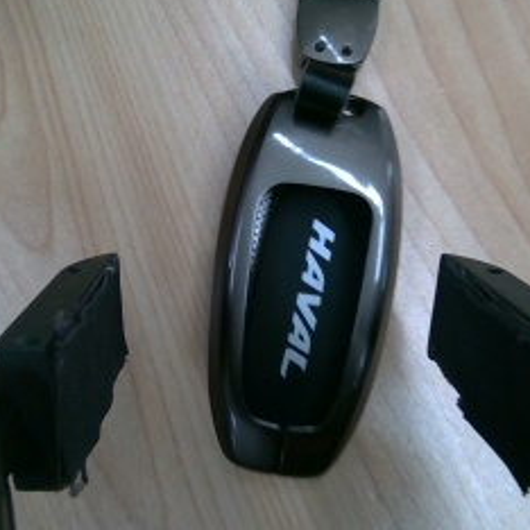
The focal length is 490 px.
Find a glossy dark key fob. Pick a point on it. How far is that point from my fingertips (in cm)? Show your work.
Where the fingertips would meet: pixel (273, 286), depth ≈ 11.2 cm
Glossy dark key fob: pixel (306, 252), depth ≈ 11.1 cm
Ahead = object depth - fingertip depth = 11.1 - 11.2 = -0.1 cm
Right of the fingertips ≈ 0.7 cm
Down from the fingertips ≈ -0.8 cm
Total distance = √(ahead² + right² + down²) = √((-0.1)² + 0.7² + (-0.8)²) = 1.1 cm
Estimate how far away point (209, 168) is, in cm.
13.0
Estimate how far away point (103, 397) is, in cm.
8.5
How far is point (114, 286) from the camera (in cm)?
9.3
